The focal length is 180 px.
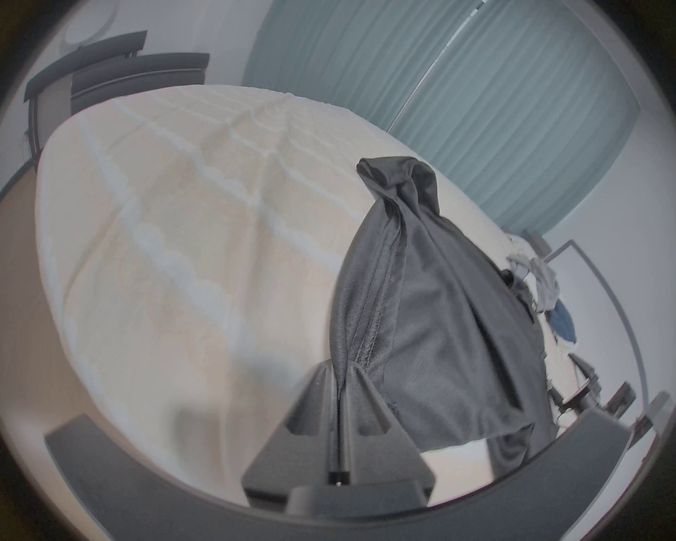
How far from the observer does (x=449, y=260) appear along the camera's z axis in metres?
0.193

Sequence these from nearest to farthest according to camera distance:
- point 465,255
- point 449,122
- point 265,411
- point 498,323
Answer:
point 265,411 → point 498,323 → point 465,255 → point 449,122

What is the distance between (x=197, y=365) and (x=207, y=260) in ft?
0.174

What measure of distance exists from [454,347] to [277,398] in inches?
4.94

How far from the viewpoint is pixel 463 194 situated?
34.54 inches

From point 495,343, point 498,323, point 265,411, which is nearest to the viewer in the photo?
point 265,411

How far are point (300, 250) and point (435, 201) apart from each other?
24.9cm

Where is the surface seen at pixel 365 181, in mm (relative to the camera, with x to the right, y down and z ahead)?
(39, -122, 235)

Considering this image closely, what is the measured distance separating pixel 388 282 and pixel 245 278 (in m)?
0.094

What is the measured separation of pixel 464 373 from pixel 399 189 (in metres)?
0.238

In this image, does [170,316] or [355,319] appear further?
[355,319]

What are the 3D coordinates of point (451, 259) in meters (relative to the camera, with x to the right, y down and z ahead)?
(0.139, -0.013, 0.199)

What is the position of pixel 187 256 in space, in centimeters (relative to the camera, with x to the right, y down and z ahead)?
(-8.0, -0.7, 8.0)

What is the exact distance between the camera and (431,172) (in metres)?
0.239

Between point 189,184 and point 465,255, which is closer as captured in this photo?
point 189,184

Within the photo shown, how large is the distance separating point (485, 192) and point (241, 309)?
1.802 meters

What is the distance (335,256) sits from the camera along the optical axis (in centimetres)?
12.7

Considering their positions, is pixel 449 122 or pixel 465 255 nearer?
pixel 465 255

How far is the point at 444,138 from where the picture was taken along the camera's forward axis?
3.532 ft

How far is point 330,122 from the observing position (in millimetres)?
417

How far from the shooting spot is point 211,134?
0.493ft

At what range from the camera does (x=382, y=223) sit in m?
0.171

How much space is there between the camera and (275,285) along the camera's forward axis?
9.5 cm
